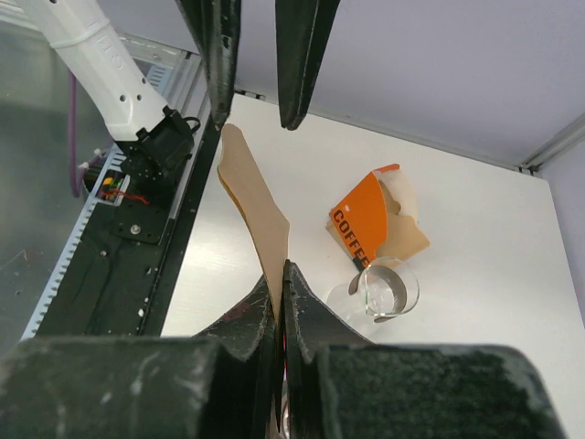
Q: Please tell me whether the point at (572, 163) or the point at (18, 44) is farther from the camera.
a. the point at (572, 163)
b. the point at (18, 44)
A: a. the point at (572, 163)
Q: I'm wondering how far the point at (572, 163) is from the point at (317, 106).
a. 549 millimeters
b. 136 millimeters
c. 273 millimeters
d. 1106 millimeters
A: a. 549 millimeters
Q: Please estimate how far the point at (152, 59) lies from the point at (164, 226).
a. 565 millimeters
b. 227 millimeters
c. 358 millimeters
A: c. 358 millimeters
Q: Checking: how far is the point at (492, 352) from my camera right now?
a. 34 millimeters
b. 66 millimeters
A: a. 34 millimeters
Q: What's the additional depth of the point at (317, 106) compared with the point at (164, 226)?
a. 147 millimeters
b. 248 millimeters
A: b. 248 millimeters
